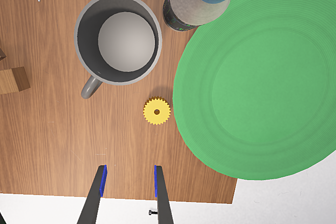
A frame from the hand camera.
How far is the mug at (117, 42) displaced sideways from the gripper fingers?
1.1 in left.
How far is the gear at (157, 114) displaced sideways from the gripper fingers?
1.0 in right.
How far is the plate at (264, 88) displaced sideways from the gripper fingers?
6.9 in right.
How far is the block at (10, 80) displaced sideways from the gripper fingers?
6.2 in left.
